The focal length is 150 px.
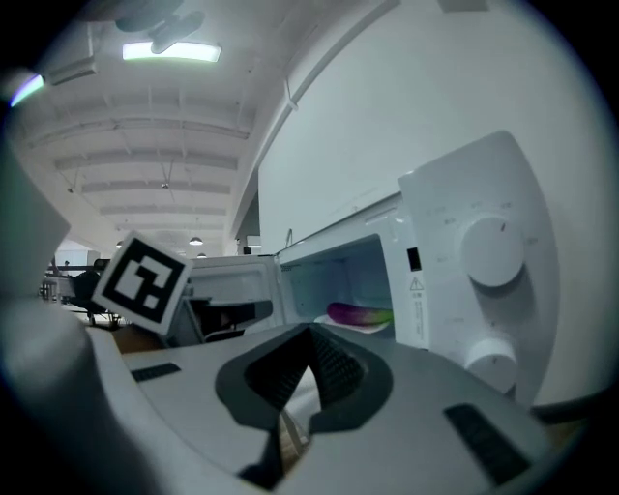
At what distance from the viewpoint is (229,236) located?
434.2cm

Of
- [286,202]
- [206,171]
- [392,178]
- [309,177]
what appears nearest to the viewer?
[392,178]

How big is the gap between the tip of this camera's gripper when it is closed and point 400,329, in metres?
0.105

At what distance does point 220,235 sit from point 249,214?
11.495 ft

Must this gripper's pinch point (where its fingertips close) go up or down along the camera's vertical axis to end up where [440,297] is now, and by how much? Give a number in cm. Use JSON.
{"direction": "up", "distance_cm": 1.9}

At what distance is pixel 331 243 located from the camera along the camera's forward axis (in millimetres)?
209

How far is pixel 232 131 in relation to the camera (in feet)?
6.968

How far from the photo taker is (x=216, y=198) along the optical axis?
4.308 meters

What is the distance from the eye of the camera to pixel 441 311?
8.0 cm

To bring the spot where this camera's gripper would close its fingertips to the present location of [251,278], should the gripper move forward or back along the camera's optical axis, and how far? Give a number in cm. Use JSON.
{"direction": "forward", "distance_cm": 22.0}

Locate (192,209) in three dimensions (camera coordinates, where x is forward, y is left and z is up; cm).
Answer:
(442.2, 432.4, 147.3)

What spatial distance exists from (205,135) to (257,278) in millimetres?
3687

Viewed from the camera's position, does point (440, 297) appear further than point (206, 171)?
No

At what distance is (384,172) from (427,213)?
1.591ft

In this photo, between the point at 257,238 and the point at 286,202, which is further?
the point at 257,238

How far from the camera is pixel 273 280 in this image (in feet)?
1.159

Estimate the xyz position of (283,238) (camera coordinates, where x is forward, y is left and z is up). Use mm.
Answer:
(1130, 210, 86)

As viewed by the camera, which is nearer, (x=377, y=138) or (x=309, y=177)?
(x=377, y=138)

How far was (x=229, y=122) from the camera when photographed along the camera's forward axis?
74.83 inches

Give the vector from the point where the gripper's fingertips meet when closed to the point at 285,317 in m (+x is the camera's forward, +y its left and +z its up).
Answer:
(0.241, 0.056, -0.120)

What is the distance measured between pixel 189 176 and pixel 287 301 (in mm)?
4678

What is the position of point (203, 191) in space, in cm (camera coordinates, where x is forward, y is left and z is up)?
(375.5, 330.7, 177.8)

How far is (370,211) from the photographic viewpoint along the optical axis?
0.501ft

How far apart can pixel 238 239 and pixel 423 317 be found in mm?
5170

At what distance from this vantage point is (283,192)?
3.734ft

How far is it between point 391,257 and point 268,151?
6.276 ft

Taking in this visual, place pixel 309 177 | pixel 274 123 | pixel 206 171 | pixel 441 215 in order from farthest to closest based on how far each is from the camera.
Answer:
pixel 206 171 → pixel 274 123 → pixel 309 177 → pixel 441 215
